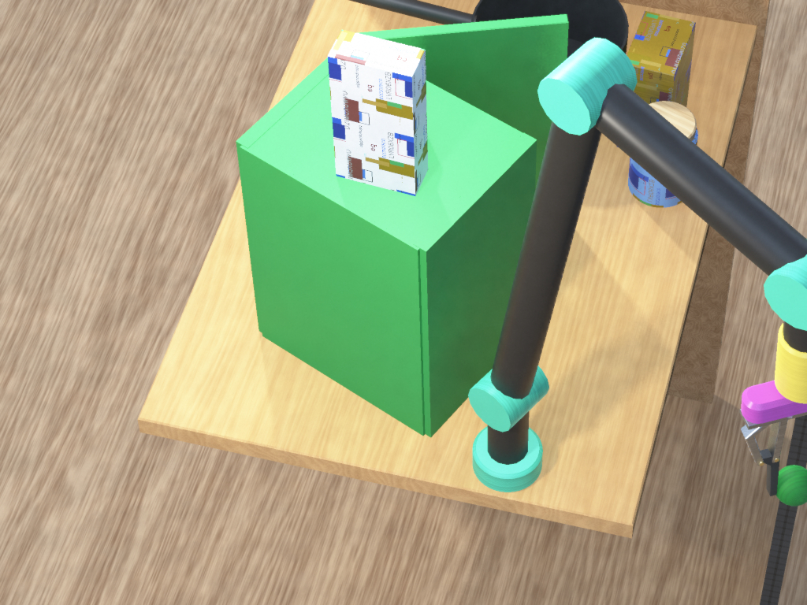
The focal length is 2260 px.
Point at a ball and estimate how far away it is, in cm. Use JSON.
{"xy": [792, 485], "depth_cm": 217.4}
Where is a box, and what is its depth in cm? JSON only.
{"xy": [379, 112], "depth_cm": 231.6}
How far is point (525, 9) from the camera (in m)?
2.970
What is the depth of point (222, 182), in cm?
401.5
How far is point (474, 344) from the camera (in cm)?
258.8
